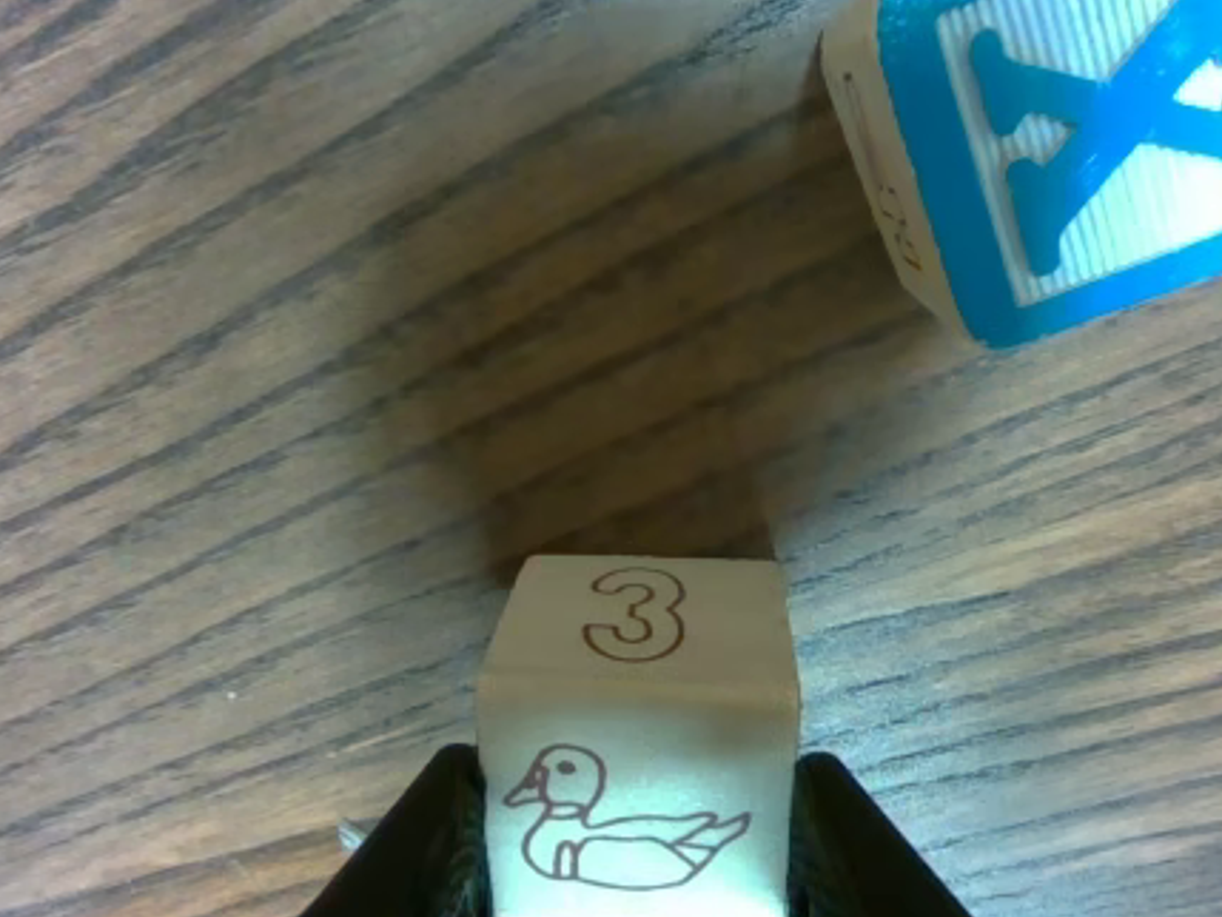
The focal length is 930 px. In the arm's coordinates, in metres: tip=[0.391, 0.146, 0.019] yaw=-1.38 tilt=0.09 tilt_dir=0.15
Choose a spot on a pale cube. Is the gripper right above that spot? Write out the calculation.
Pale cube: pixel (633, 721)
Spot straight below the gripper: (668, 799)
Gap right in the image ≈ -0.004 m
Gap up in the image ≈ 0.013 m
Image right, in the arm's axes = (cos(yaw), sin(yaw)) = (cos(-1.38), sin(-1.38)) = (0.190, -0.982)
Image up, in the arm's axes = (-sin(yaw), cos(yaw)) = (0.982, 0.190)
Move = gap right × image right + gap up × image up = -0.004 × (0.190, -0.982) + 0.013 × (0.982, 0.190) = (0.012, 0.006) m
Goal = tip + move = (0.391, 0.146) + (0.012, 0.006) = (0.403, 0.152) m
Distance to move = √(0.012² + 0.006²) = 0.013 m
Lined up (within 0.02 m)? 0.013 < 0.02, so yes
